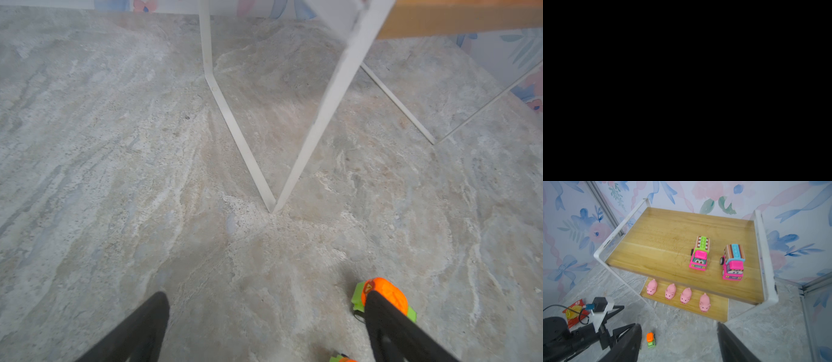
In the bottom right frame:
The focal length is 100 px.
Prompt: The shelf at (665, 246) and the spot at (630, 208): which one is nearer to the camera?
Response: The shelf at (665, 246) is closest.

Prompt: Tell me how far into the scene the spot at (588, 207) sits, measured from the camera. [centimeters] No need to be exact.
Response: Maybe 58 centimeters.

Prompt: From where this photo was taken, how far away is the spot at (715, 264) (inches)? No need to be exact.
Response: Approximately 7 inches.

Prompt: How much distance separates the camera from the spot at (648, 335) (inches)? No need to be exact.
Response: Somewhere near 16 inches.

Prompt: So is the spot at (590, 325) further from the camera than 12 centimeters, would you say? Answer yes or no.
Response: Yes.

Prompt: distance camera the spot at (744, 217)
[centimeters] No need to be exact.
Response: 41 centimeters from the camera.

